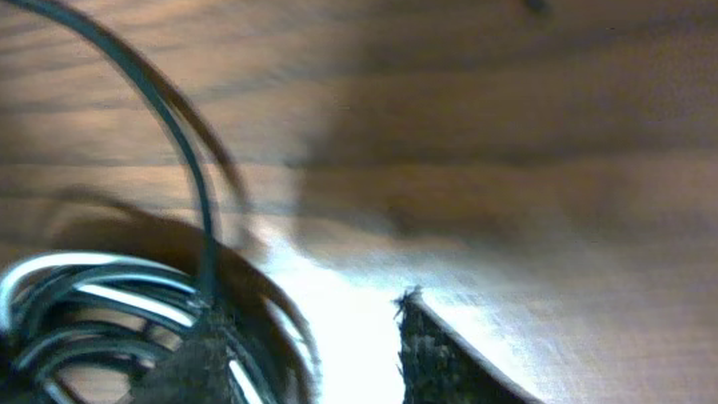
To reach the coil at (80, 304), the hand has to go left.
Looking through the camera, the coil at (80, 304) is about 0.147 meters away.
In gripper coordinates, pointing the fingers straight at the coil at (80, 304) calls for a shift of 0.076 meters to the left and 0.026 meters down.
